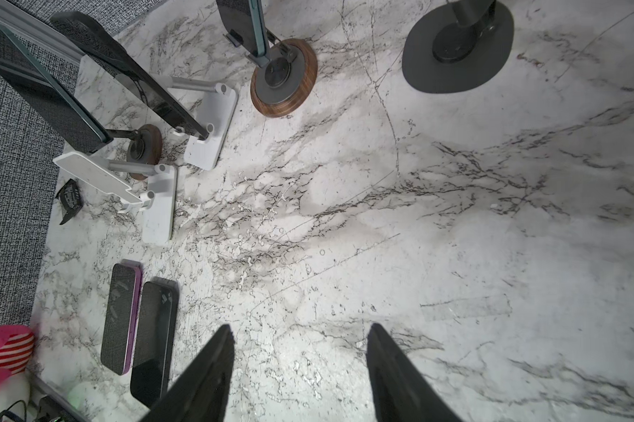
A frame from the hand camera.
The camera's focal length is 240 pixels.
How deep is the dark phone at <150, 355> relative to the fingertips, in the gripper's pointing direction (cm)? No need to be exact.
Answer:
That'd be 14 centimetres.
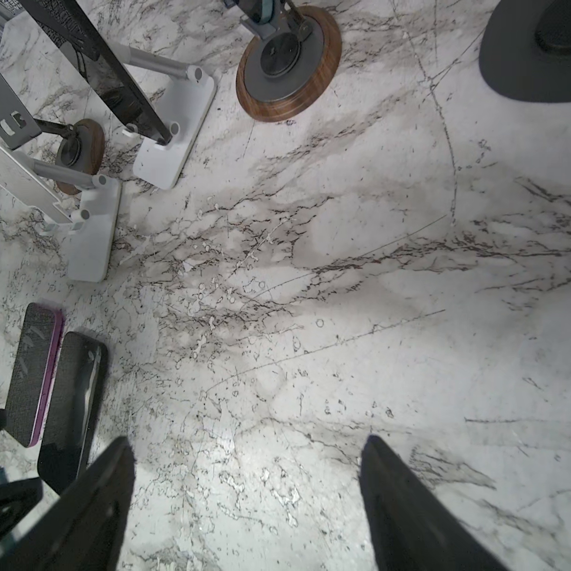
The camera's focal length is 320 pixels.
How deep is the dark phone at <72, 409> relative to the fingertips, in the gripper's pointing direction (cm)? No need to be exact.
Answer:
That'd be 17 centimetres.
